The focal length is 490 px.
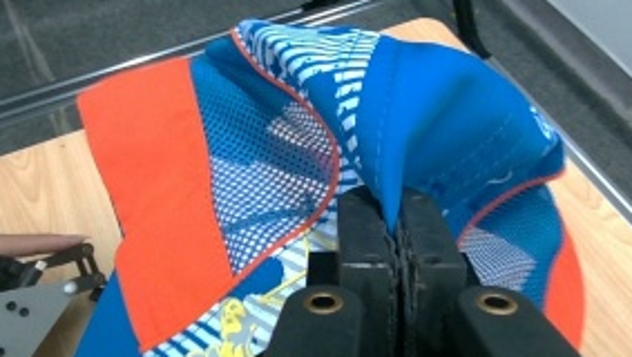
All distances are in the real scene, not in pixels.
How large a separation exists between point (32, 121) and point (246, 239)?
1.324m

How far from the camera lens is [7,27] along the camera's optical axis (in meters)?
1.390

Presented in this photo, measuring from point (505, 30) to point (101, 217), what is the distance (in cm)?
145.8

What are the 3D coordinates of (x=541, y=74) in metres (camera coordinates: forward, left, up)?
(1.437, -0.682, 0.313)

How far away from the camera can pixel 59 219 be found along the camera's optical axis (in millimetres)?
420

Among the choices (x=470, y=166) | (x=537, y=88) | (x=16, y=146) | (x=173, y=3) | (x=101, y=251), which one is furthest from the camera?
(x=173, y=3)

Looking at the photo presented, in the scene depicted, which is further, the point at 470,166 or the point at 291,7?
the point at 291,7

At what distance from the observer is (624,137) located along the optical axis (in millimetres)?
1321

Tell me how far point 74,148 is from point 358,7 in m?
1.276

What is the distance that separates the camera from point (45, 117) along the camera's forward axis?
4.163ft

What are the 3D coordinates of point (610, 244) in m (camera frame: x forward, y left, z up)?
(0.436, -0.276, -0.062)

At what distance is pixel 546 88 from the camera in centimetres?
140.7

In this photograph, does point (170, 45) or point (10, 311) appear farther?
point (170, 45)

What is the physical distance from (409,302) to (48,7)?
1658 millimetres

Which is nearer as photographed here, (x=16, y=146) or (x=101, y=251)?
(x=101, y=251)

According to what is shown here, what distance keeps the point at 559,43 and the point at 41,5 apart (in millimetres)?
1556

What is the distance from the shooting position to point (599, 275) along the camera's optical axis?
0.418 metres

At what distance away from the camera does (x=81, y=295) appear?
1.248 ft

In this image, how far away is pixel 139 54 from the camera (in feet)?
4.536

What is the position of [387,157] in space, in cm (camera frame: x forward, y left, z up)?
(10.0, -1.5, 0.4)

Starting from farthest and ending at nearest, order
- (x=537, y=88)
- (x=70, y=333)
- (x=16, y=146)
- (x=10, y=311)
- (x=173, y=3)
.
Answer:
(x=173, y=3) > (x=537, y=88) > (x=16, y=146) > (x=70, y=333) > (x=10, y=311)

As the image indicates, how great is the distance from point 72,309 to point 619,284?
1.502 ft

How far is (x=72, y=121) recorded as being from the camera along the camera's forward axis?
4.150ft
